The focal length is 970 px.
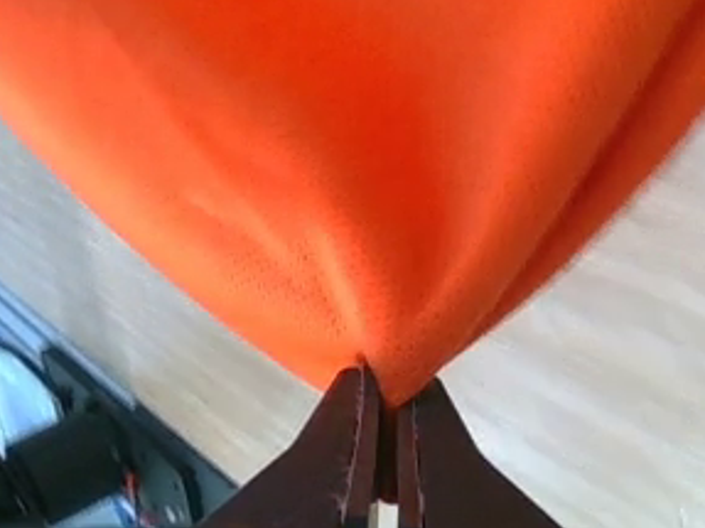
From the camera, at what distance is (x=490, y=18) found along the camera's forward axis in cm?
18.6

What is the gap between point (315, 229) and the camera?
0.490ft

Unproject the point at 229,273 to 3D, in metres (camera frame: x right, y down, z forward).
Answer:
(-0.020, 0.002, 0.161)

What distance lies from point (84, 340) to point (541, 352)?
0.423 m

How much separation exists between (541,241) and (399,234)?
2.4 cm

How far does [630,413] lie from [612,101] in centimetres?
13.4

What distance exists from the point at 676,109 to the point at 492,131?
3.8cm

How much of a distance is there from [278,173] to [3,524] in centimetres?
47.3

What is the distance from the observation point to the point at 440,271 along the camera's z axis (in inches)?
5.70

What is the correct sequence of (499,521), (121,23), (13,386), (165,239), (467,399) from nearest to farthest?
(499,521), (165,239), (121,23), (467,399), (13,386)

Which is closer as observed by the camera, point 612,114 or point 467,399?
point 612,114

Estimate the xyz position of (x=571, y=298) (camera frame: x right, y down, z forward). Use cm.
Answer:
(6.2, 1.0, 26.8)

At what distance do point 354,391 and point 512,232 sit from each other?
3.8 centimetres

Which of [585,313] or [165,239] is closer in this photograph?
[165,239]

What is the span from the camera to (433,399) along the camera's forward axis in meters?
0.126

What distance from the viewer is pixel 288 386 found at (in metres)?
0.429

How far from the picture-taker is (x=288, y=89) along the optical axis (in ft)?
0.594

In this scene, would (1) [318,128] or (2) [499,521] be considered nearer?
(2) [499,521]

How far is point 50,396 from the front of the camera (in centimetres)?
70.9

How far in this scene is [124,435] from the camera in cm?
61.2

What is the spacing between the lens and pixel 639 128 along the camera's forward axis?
0.557ft

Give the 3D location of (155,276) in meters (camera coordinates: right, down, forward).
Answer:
(-0.100, 0.006, 0.499)

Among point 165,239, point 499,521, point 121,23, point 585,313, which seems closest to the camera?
point 499,521
